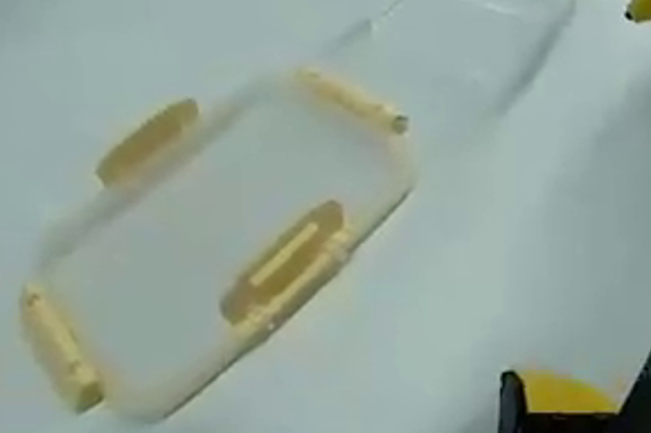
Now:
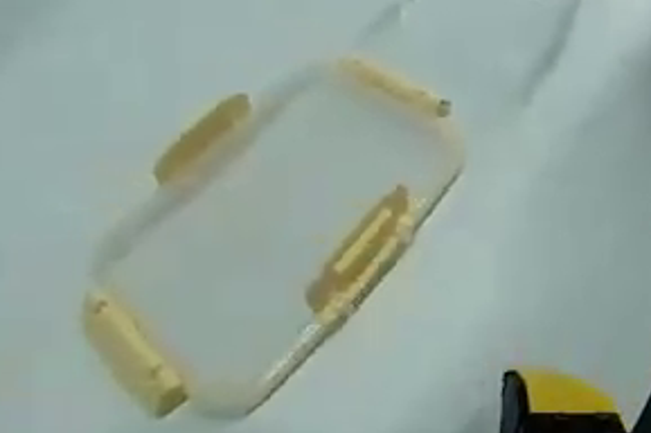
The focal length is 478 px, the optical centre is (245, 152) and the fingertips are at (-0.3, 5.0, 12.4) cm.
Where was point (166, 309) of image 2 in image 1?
[97, 308]
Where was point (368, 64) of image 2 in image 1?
[326, 77]
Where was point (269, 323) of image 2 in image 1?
[190, 328]
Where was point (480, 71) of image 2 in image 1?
[453, 86]
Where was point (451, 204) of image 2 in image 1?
[398, 222]
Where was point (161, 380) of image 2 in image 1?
[78, 375]
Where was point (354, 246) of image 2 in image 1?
[274, 260]
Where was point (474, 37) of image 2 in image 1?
[445, 52]
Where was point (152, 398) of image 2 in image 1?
[72, 393]
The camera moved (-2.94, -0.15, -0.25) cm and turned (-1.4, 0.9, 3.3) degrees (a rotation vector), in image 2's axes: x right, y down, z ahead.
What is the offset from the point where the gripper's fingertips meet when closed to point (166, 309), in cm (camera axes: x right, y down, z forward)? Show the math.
In image 1: (97, 308)
Lens distortion: too large to triangulate
Depth by eye ≈ 20.2 cm
Right of the camera ≈ -3.5 cm
Down from the camera ≈ 7.0 cm
From the fingertips = (right, down, depth) - fingertips = (-3.5, 7.0, 20.2) - (-0.3, 5.0, 12.4) = (-3.2, 2.0, 7.8) cm
Between the fingers? no
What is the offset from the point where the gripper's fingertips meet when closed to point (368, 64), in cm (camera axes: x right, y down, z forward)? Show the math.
In image 1: (326, 77)
Lens distortion: small
Without the rotation = (326, 77) rotated by (1.4, -0.9, -3.3) degrees = (314, 61)
Disparity in x = 314 - 368 = -54 px
Pixels from centre = 314 - 245 = 69 px
Depth = (focal length · move right - pixels from centre · move ahead) / disparity = (478 · (-2.94) - 69 · (-0.25)) / (-54) = (-1405.32 - (-17.25)) / (-54) = -1388.07 / (-54) = 25.7 cm
Right of the camera ≈ 6.8 cm
Down from the camera ≈ -4.9 cm
From the fingertips = (right, down, depth) - fingertips = (6.8, -4.9, 25.7) - (-0.3, 5.0, 12.4) = (7.1, -9.9, 13.3) cm
Between the fingers? no
